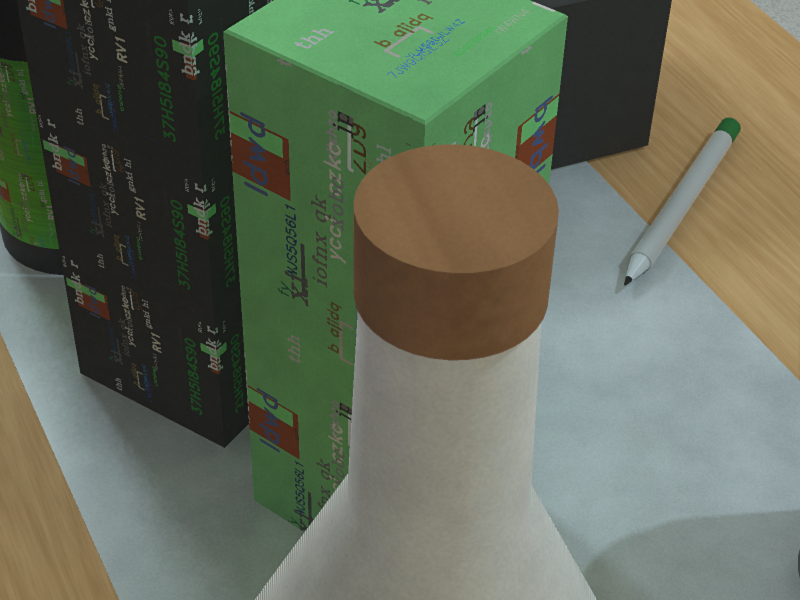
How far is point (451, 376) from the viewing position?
0.735 feet

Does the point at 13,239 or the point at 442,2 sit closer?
the point at 442,2

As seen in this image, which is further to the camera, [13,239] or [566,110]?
[566,110]

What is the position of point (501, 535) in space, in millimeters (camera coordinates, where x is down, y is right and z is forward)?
(39, 17, 252)

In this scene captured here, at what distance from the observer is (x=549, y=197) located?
22.2 centimetres

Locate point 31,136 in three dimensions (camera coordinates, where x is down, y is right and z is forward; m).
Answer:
(-0.066, -0.149, 0.610)

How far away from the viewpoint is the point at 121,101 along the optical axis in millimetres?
497

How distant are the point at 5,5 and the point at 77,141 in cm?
8.4

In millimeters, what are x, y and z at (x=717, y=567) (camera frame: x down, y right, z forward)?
(97, 116, 549)

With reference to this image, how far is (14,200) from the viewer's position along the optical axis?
638mm

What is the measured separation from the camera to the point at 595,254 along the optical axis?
26.69 inches

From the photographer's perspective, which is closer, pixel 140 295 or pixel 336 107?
pixel 336 107

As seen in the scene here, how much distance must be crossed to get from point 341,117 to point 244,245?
0.258 ft

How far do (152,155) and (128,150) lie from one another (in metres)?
0.01

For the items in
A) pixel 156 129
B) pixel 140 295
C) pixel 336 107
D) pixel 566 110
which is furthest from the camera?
pixel 566 110

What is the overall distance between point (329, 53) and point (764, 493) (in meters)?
0.26

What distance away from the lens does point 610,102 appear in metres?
0.71

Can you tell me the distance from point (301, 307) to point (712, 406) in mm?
209

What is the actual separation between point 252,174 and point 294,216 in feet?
0.06

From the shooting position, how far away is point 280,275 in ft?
1.56

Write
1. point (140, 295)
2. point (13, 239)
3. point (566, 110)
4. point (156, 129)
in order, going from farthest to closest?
point (566, 110) > point (13, 239) > point (140, 295) > point (156, 129)

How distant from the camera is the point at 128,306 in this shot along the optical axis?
56.6cm

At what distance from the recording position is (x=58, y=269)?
65.8 centimetres
